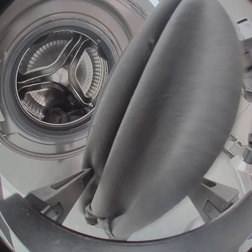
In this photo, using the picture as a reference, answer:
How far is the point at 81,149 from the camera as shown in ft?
0.939

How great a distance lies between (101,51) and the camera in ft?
0.650

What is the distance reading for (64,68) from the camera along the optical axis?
0.311 m

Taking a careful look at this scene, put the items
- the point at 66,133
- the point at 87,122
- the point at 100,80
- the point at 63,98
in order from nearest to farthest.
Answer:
the point at 66,133 → the point at 87,122 → the point at 63,98 → the point at 100,80

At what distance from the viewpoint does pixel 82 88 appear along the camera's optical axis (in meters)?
0.448

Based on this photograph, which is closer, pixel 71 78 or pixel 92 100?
pixel 71 78

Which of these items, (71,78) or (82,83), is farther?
(82,83)

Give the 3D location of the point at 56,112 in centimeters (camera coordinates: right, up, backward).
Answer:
(-31.5, 5.9, -32.1)

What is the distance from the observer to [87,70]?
41.0 centimetres

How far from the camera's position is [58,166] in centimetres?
24.1

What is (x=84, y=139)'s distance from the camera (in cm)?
27.7

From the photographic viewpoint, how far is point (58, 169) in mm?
246

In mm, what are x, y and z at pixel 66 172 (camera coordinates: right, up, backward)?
(-242, -187, -282)

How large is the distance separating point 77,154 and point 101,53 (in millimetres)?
347

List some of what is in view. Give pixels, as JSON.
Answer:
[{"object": "washing machine drum", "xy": [53, 62]}]

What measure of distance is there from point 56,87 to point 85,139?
1.101 feet

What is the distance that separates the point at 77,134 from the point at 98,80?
1.275 feet

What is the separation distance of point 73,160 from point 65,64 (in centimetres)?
43.0
